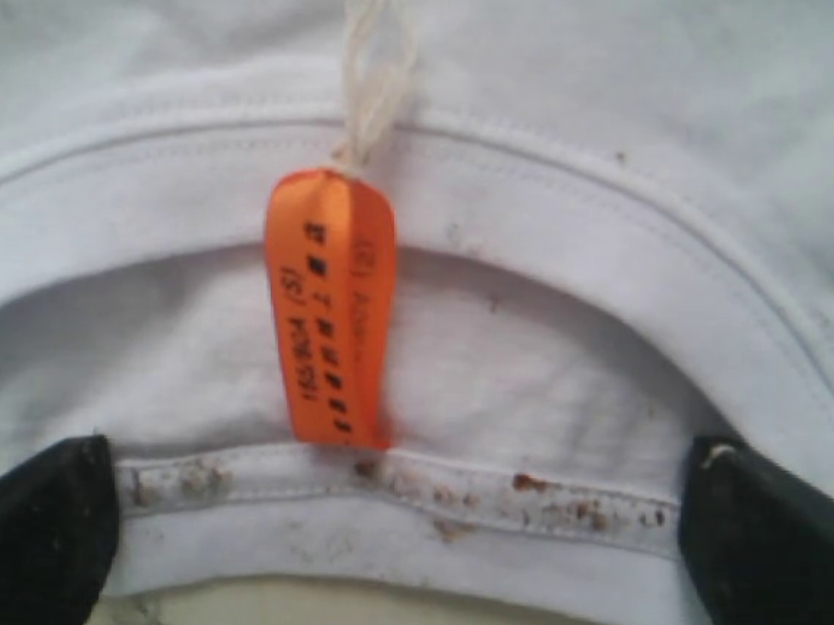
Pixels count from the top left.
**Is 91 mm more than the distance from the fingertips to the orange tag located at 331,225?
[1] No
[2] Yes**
2

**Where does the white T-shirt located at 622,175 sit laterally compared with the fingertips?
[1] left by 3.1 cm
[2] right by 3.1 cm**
2

